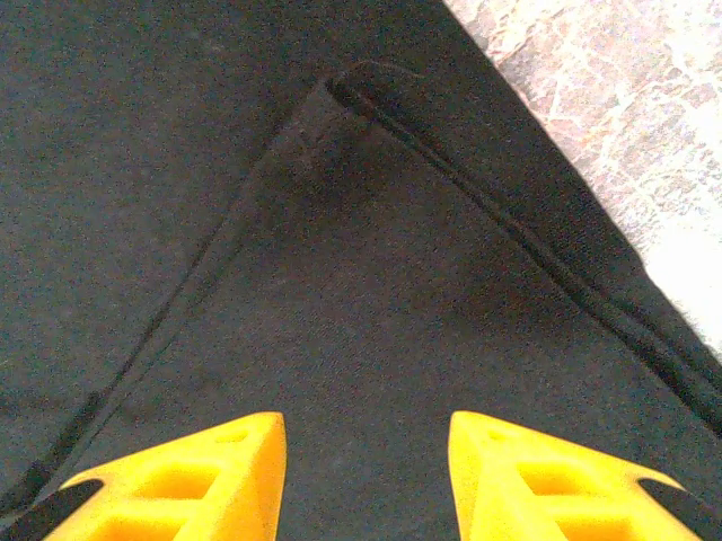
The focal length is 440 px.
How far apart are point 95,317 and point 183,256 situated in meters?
0.044

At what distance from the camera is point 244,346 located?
0.451 feet

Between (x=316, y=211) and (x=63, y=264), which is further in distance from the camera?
(x=63, y=264)

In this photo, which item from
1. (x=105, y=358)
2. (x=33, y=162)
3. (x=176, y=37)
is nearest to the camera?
(x=176, y=37)

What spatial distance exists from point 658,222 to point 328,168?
7.9 cm

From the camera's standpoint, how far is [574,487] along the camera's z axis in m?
0.070

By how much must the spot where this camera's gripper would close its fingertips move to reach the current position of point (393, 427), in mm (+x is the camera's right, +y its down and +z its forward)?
(8, 15, 44)

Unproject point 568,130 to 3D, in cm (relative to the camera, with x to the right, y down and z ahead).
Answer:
(4.5, -3.1, 9.8)

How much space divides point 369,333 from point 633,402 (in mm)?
74

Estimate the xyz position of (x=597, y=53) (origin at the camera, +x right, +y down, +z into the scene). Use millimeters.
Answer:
(49, -45, 92)

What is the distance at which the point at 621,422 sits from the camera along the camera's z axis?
120 mm

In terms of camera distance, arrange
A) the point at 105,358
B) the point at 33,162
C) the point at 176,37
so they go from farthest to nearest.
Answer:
the point at 105,358, the point at 33,162, the point at 176,37

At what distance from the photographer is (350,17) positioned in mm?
99

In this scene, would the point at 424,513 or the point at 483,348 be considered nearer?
the point at 483,348

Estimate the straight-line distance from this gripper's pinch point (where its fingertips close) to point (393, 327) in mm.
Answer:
37

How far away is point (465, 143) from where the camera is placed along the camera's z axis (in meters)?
0.103

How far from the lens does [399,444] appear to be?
139 mm

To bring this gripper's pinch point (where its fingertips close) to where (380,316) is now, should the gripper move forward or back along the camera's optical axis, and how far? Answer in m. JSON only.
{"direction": "forward", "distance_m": 0.031}

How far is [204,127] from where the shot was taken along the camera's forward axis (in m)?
0.115

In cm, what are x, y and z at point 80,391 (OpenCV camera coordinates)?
(-10.5, 4.6, 16.0)

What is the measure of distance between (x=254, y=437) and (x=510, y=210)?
76 millimetres

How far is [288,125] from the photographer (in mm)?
110

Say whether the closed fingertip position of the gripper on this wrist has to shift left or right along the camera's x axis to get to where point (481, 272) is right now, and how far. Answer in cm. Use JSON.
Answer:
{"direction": "right", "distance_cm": 2.9}

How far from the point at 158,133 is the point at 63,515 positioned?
9.4 centimetres

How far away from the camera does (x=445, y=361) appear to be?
125mm

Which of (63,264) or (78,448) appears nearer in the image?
(63,264)

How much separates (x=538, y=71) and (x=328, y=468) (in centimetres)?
13.3
